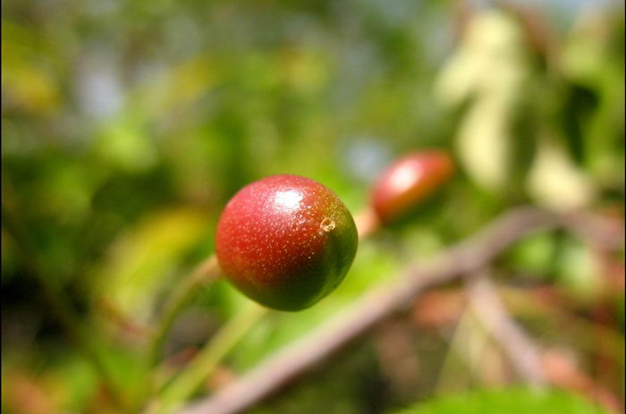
Operator: Camera-to-ripe cherry at pixel x=285, y=241 range?
1. 28.8 centimetres
2. 6.5 centimetres
3. 17.5 centimetres
4. 10.7 centimetres
Robot: 2.
Operator: Is the branch at pixel x=505, y=331 more in the foreground than the fruit stem at pixel x=180, y=304?
1. No
2. Yes
Robot: 1.
Operator: The spot at pixel x=314, y=287 further away than the spot at pixel x=387, y=306?
1. No
2. Yes
Robot: 1.
Operator: How far is the spot at pixel x=604, y=139 from me, looking through this camera?
1. 13.7 centimetres
2. 19.3 centimetres
3. 9.7 centimetres
4. 27.1 centimetres
Robot: 1.
Operator: What is the distance between the camera and the spot at pixel x=529, y=33?
1. 13.9 centimetres
2. 7.4 centimetres
Robot: 1.
